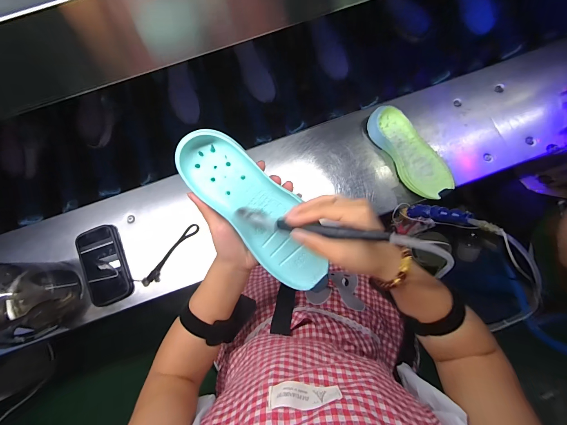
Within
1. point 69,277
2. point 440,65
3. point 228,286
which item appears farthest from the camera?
point 440,65

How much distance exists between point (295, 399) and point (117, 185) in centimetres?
62.8

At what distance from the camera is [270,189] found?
341mm

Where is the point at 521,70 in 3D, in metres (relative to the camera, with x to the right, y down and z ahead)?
(0.566, -0.341, 0.662)

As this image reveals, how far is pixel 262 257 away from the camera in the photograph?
35.3 centimetres

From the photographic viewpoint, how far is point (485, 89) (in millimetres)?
653

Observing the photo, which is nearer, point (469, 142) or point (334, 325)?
point (334, 325)

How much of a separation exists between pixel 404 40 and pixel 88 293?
2.962ft

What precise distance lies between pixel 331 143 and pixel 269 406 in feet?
1.674

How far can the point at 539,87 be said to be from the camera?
2.202ft

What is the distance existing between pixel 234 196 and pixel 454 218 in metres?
0.380

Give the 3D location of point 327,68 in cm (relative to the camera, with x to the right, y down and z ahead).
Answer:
(10.8, -35.7, 67.9)

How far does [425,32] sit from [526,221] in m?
0.561

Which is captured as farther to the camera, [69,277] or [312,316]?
[69,277]

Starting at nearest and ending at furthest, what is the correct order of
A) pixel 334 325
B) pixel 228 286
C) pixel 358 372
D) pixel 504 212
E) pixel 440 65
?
pixel 358 372 → pixel 228 286 → pixel 334 325 → pixel 440 65 → pixel 504 212

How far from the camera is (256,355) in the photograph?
0.350 meters

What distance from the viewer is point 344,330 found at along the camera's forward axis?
43.9cm

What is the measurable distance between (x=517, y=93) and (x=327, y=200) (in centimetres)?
67.8

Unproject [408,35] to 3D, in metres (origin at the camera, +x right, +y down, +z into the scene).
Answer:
(0.299, -0.426, 0.659)

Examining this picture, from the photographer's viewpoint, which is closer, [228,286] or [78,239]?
[228,286]

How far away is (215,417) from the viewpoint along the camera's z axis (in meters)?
0.278

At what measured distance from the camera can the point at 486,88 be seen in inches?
25.75

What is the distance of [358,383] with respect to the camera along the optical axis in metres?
0.282
